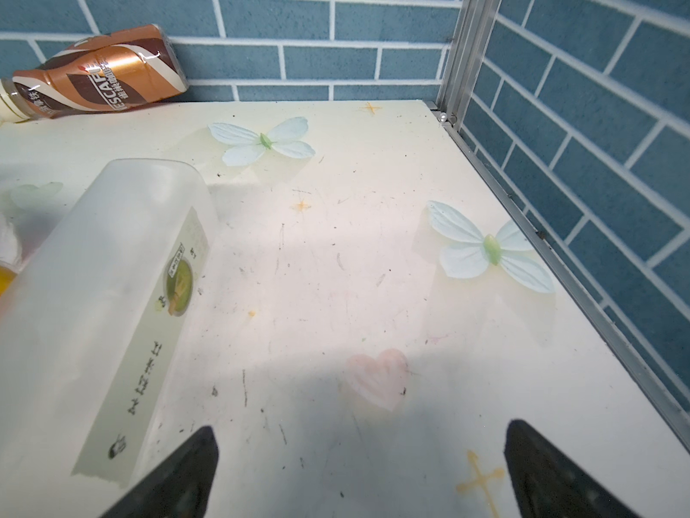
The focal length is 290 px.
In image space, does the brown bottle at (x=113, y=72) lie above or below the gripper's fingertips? Above.
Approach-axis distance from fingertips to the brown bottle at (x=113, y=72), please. 10.8 in.
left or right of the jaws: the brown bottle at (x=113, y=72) Left.
